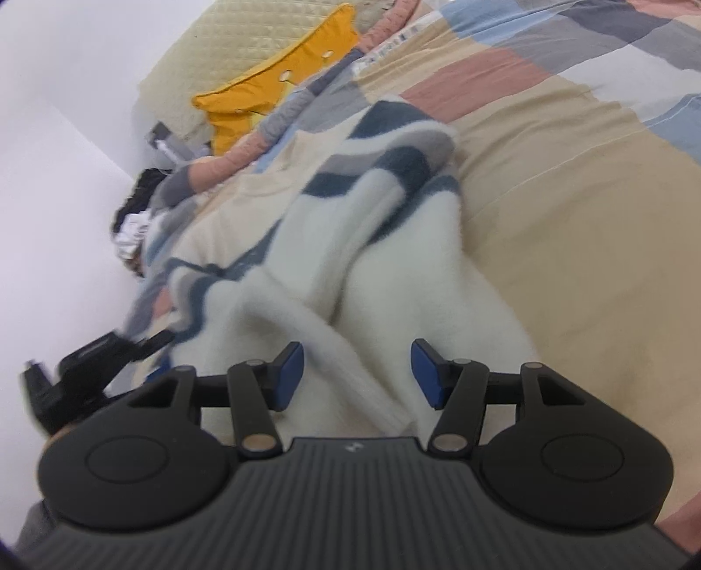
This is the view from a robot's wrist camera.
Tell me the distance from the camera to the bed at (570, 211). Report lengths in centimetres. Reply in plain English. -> About 19.0 centimetres from the camera.
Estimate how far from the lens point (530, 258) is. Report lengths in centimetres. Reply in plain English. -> That's 19.3 centimetres.
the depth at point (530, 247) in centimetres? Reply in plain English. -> 19.6 centimetres.
